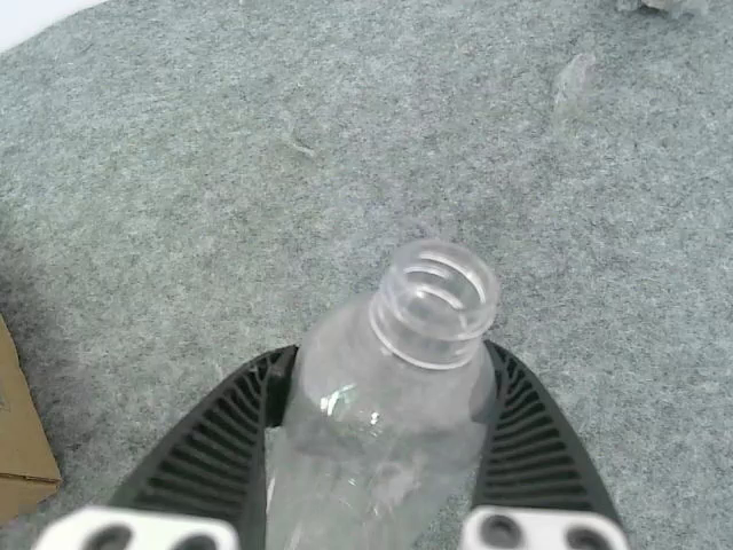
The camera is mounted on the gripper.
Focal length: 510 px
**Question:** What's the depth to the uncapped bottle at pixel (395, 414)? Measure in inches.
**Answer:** 4.4 in.

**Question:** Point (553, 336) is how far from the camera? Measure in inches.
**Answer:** 9.8 in.

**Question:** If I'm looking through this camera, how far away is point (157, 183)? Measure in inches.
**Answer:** 12.5 in.

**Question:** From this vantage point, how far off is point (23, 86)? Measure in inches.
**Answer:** 14.7 in.

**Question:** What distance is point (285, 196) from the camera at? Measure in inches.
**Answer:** 11.9 in.

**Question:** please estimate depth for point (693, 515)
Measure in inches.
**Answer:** 8.3 in.

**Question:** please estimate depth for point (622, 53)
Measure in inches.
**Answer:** 12.8 in.

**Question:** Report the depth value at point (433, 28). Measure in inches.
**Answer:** 13.8 in.

